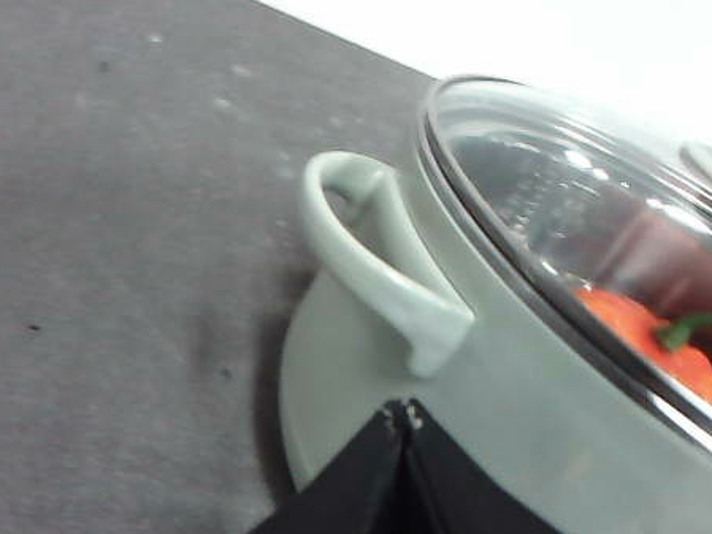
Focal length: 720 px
How far past the fingertips, in the pointing direction, is the steamer @ <517, 422>? Tell me briefly.

Estimated 4.9cm.

Would you say the steamer @ <517, 422> is left or right of the gripper? Tell me briefly.

Looks like right.

